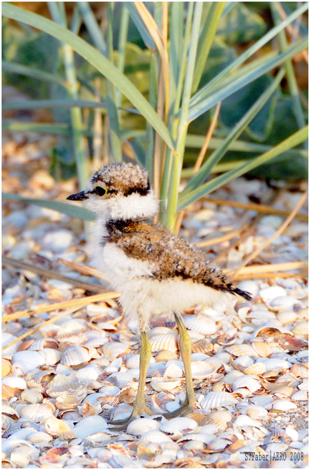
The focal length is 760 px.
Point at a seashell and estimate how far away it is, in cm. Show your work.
Position in the image: (217, 400)
Endpoints: (200, 403), (234, 397)
Size in pixels = √((234 - 200)² + (403 - 397)²) = 35 px
Real size ≈ 1.1 cm
Distance = focal length · real size / size in pixels = 760 · 1.1 / 35 = 23.9 cm
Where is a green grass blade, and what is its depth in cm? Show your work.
Position in the image: (244, 167)
Endpoints: (178, 205), (308, 131)
Size in pixels = √((308 - 178)² + (205 - 131)²) = 150 px
Real size ≈ 5.9 cm
Distance = focal length · real size / size in pixels = 760 · 5.9 / 150 = 29.9 cm
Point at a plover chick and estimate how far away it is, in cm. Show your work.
Position in the image: (149, 265)
Endpoints: (112, 163), (192, 408)
Size in pixels = √((192 - 112)² + (408 - 163)²) = 258 px
Real size ≈ 8.1 cm
Distance = focal length · real size / size in pixels = 760 · 8.1 / 258 = 23.9 cm
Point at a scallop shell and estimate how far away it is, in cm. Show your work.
Position in the image: (178, 425)
Endpoints: (160, 428), (197, 423)
Size in pixels = √((197 - 160)² + (428 - 423)²) = 37 px
Real size ≈ 1.1 cm
Distance = focal length · real size / size in pixels = 760 · 1.1 / 37 = 22.6 cm
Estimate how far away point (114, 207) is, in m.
0.243
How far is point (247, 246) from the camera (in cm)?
35.1
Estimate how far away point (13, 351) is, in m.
0.280
